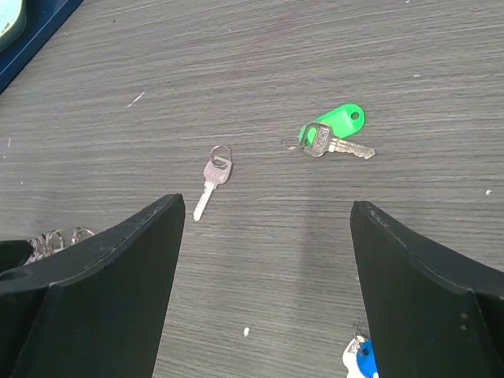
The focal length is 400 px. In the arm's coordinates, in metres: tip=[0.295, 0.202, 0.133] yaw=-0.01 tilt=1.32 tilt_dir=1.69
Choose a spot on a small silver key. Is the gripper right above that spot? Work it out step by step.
Small silver key: pixel (217, 169)
Going straight down, the gripper lands at: (348, 260)
Gap right in the picture: about -0.098 m
Gap up in the picture: about 0.076 m
Picture right, in the arm's axes = (cos(yaw), sin(yaw)) = (cos(-0.01), sin(-0.01)) = (1.000, -0.010)
Picture up, in the arm's axes = (-sin(yaw), cos(yaw)) = (0.010, 1.000)
Move = gap right * picture right + gap up * picture up = -0.098 * (1.000, -0.010) + 0.076 * (0.010, 1.000) = (-0.097, 0.077) m
Goal = tip + move = (0.295, 0.202) + (-0.097, 0.077) = (0.198, 0.279) m
Distance to move = sqrt((-0.097)^2 + 0.077^2) = 0.124 m
Lined up (within 0.02 m)? 0.124 >= 0.02, so no
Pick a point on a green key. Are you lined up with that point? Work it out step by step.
Green key: pixel (345, 120)
Going straight down, the gripper lands at: (348, 260)
Gap right in the picture: about 0.006 m
Gap up in the picture: about 0.094 m
Picture right, in the arm's axes = (cos(yaw), sin(yaw)) = (cos(-0.01), sin(-0.01)) = (1.000, -0.010)
Picture up, in the arm's axes = (-sin(yaw), cos(yaw)) = (0.010, 1.000)
Move = gap right * picture right + gap up * picture up = 0.006 * (1.000, -0.010) + 0.094 * (0.010, 1.000) = (0.007, 0.094) m
Goal = tip + move = (0.295, 0.202) + (0.007, 0.094) = (0.302, 0.296) m
Distance to move = sqrt(0.007^2 + 0.094^2) = 0.094 m
Lined up (within 0.02 m)? 0.094 >= 0.02, so no
